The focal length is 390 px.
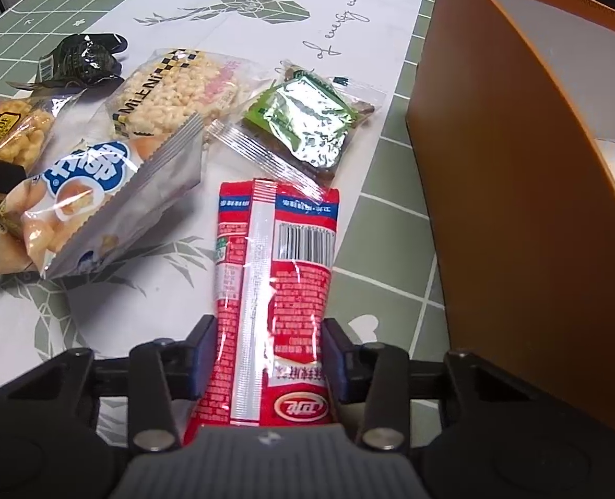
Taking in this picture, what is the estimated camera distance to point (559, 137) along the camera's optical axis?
9.3cm

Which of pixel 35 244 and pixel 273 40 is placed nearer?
pixel 35 244

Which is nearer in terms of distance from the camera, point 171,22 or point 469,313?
point 469,313

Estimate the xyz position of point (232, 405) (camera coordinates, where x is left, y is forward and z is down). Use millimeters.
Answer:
(26, 129, 56)

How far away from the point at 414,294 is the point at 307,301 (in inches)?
2.50

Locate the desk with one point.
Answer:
(78, 8)

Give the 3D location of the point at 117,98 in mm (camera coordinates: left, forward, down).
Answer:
(118, 211, -95)

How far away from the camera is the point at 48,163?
8.38 inches

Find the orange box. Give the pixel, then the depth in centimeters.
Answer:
(517, 175), 11.9 centimeters

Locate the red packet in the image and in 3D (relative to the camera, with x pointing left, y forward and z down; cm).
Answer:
[276, 279], at (1.2, 15.2, 1.2)

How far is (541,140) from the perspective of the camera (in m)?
0.10

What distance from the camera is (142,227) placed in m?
0.16

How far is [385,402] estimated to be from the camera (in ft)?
0.23

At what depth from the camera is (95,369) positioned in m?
0.08

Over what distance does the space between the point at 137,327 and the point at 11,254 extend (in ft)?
0.26

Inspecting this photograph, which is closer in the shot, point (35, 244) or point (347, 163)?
point (35, 244)

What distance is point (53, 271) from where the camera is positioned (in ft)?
0.37

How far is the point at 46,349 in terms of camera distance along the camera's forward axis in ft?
0.52

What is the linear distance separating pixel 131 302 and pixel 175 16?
0.902ft

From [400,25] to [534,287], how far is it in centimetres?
29.1
